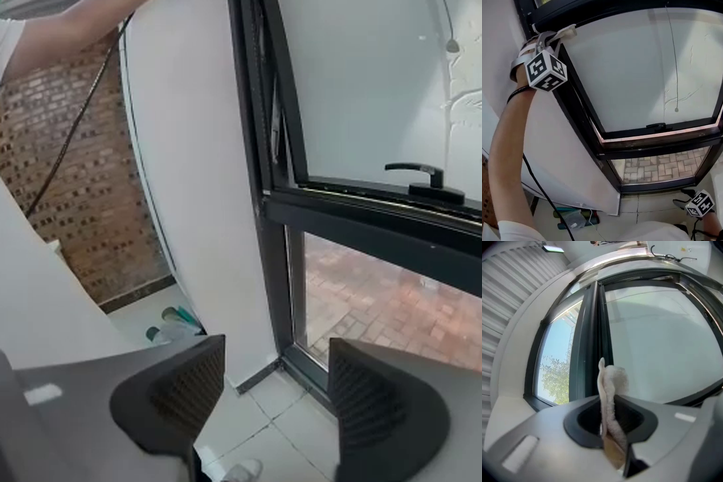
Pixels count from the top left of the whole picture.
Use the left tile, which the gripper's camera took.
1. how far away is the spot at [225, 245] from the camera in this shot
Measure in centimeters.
60.9 cm.
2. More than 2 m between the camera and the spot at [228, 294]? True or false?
False
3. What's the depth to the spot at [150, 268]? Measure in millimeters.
Approximately 1706 mm.
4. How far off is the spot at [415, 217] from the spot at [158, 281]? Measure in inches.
Approximately 73.2 in.
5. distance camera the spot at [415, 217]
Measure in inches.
9.4 in from the camera.
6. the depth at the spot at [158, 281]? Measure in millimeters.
Around 1750 mm.
